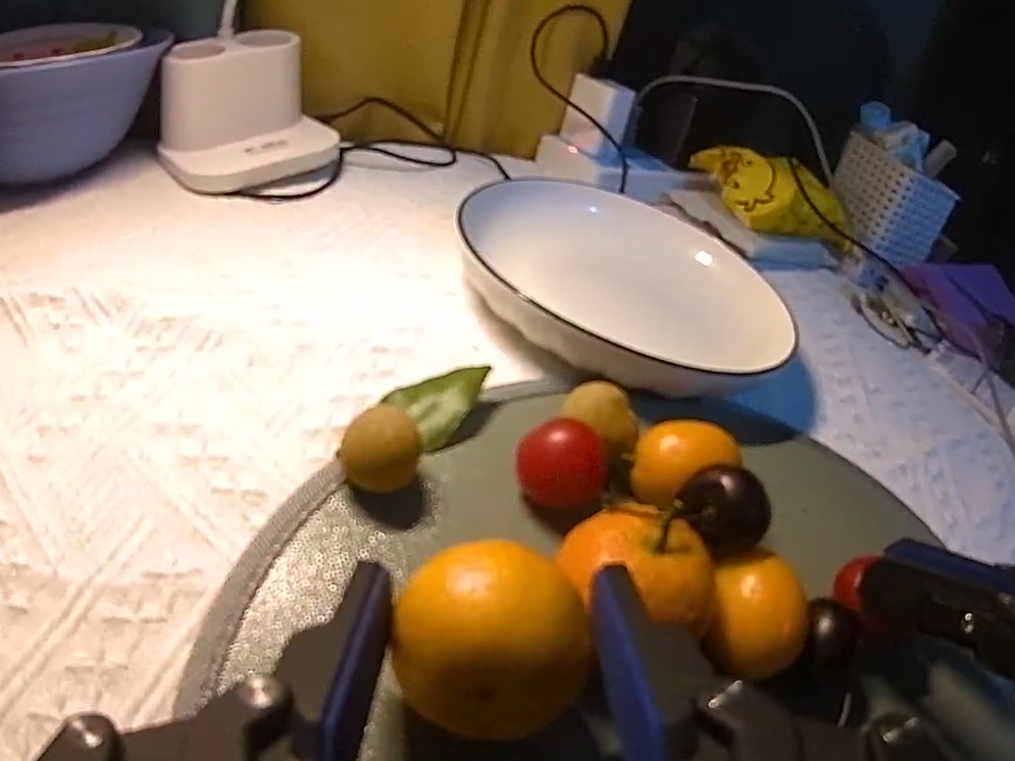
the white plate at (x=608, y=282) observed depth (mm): 301
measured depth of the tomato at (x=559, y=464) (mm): 171
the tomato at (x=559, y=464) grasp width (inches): 1.1
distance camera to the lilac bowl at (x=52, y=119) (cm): 21.6
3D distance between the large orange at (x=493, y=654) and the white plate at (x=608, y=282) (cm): 23.8
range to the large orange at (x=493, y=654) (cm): 10.4
